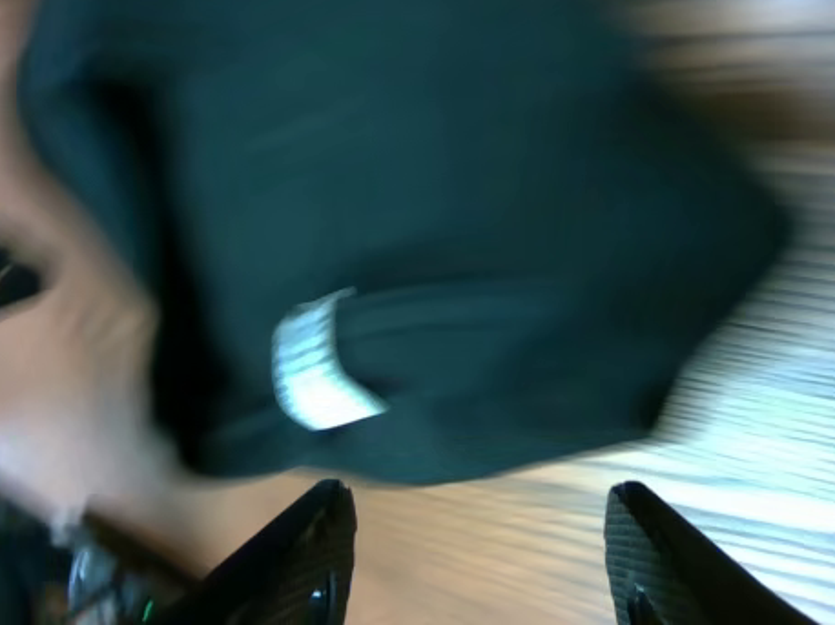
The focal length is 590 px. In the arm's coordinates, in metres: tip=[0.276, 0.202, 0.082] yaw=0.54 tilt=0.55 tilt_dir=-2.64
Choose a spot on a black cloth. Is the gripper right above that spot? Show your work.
Black cloth: at (396, 133)
Where the gripper would land: (645, 313)
Gap right in the image: about -0.083 m
Gap up in the image: about 0.042 m
Image right, in the arm's axes = (cos(yaw), sin(yaw)) = (cos(0.54), sin(0.54)) = (0.858, 0.514)
Image up, in the arm's axes = (-sin(yaw), cos(yaw)) = (-0.514, 0.858)
Move = gap right * image right + gap up * image up = -0.083 * (0.858, 0.514) + 0.042 * (-0.514, 0.858) = (-0.093, -0.007) m
New position = tip + move = (0.276, 0.202) + (-0.093, -0.007) = (0.183, 0.195) m
Length of the move = sqrt((-0.093)^2 + (-0.007)^2) = 0.093 m
Lined up (within 0.02 m)? 0.093 >= 0.02, so no
